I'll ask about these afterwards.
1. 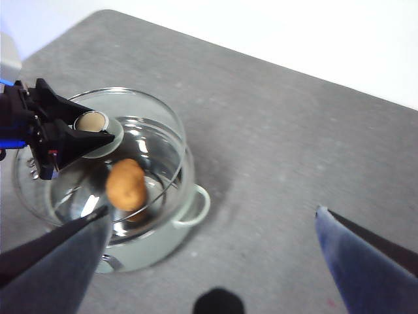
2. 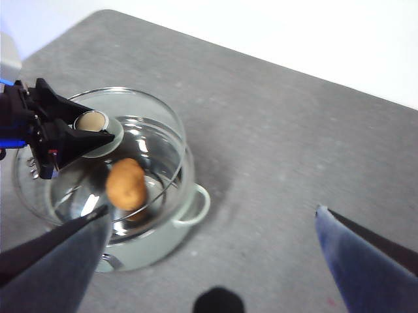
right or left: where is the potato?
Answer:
Left
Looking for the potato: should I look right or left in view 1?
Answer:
Left
